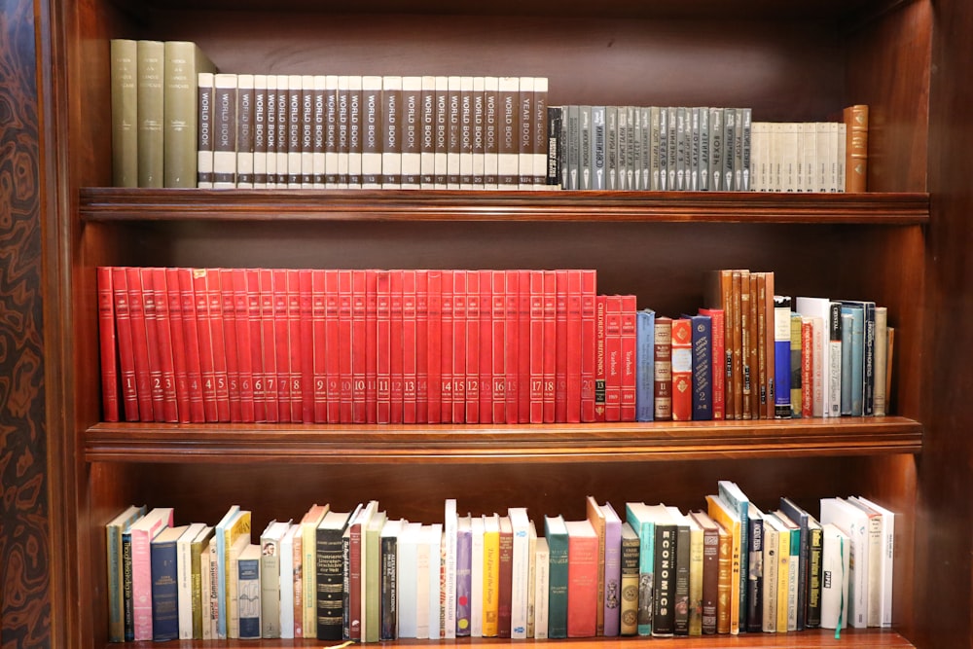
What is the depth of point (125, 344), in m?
1.462
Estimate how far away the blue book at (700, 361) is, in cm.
153.5
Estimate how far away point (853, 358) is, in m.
1.562
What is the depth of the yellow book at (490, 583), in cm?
153.2
